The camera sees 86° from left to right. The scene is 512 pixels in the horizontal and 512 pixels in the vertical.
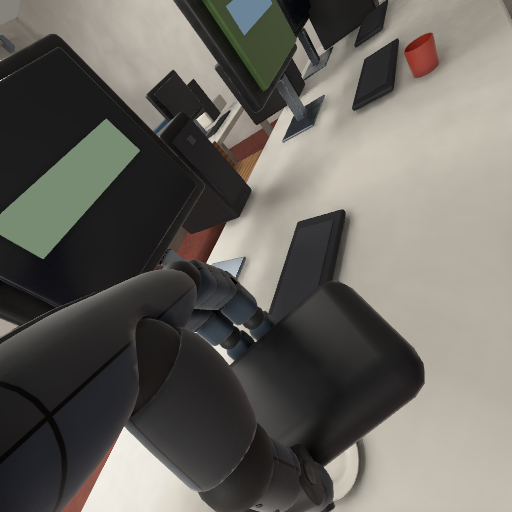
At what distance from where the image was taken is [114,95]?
736 mm

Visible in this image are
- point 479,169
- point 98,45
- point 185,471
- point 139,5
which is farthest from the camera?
point 98,45

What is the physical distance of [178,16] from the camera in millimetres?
3567

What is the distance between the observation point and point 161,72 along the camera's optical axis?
425.4cm

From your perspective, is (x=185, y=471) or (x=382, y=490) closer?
(x=185, y=471)

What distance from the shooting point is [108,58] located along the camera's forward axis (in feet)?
14.255

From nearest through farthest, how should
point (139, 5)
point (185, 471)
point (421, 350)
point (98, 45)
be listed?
1. point (185, 471)
2. point (421, 350)
3. point (139, 5)
4. point (98, 45)

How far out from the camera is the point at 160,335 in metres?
0.069

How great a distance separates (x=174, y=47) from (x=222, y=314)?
193.34 inches

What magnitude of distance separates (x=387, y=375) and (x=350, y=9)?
229.0 centimetres

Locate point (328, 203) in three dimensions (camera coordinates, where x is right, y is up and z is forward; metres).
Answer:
(0.216, 0.156, 0.819)

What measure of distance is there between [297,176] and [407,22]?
3.236 ft

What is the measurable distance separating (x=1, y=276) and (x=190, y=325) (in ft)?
1.825

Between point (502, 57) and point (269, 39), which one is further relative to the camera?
point (269, 39)

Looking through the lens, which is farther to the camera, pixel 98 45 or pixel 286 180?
pixel 98 45

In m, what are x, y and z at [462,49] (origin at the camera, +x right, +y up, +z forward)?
(0.647, 0.647, 0.863)

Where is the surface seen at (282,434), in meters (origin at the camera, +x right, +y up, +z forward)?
(0.011, -0.073, 0.113)

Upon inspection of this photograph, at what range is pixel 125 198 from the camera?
26.90 inches

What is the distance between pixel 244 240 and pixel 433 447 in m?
0.769

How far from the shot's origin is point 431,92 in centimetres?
82.9

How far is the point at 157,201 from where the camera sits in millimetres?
746

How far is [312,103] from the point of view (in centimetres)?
139.9

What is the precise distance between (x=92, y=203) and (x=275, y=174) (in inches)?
29.95
